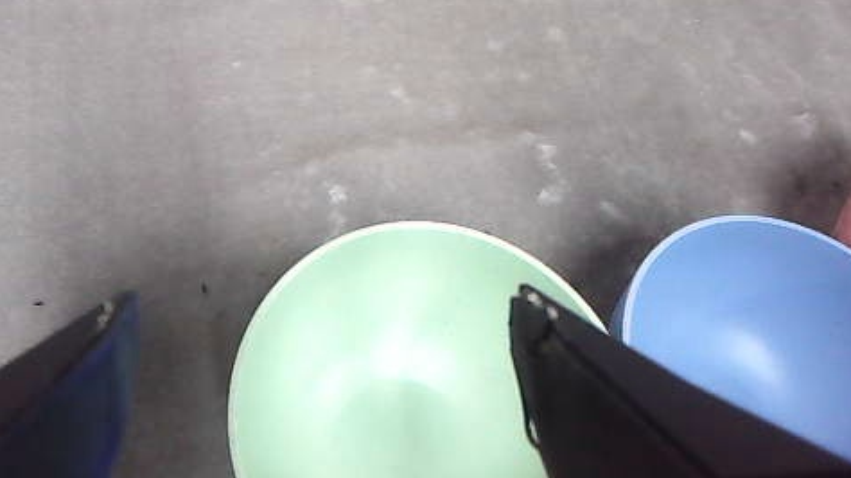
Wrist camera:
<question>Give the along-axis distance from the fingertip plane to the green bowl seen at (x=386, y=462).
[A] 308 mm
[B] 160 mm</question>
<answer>[B]</answer>
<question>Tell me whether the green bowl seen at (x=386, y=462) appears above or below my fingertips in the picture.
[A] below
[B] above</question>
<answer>[A]</answer>
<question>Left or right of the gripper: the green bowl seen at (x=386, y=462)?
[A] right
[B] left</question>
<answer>[A]</answer>
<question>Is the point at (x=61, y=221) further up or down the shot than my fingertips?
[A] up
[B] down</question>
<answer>[A]</answer>
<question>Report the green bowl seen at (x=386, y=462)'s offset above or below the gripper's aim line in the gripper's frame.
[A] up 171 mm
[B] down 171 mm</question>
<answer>[B]</answer>
